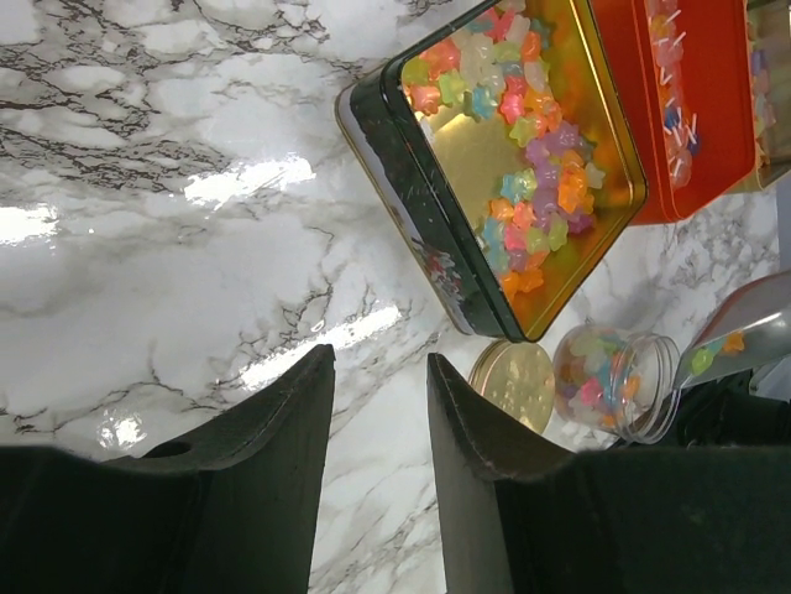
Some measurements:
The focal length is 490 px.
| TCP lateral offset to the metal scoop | Right 10 inches. |
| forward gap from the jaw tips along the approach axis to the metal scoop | 5 inches. |
